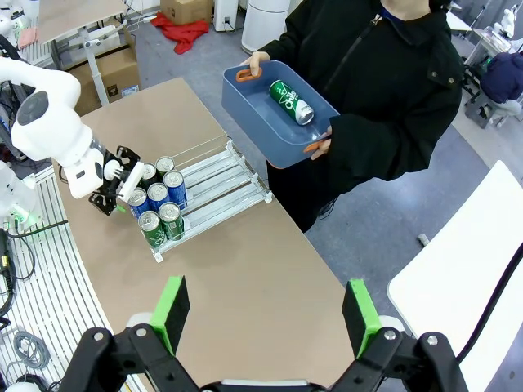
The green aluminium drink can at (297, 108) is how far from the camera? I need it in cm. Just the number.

70.4

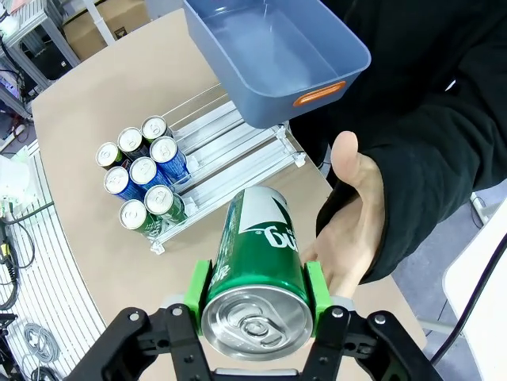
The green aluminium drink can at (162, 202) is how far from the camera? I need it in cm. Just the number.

46.8

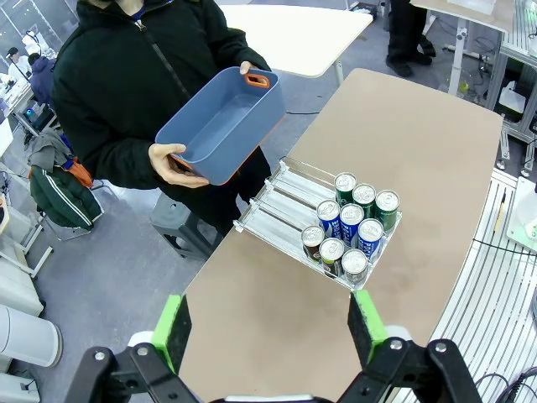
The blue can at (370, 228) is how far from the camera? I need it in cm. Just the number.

59.3

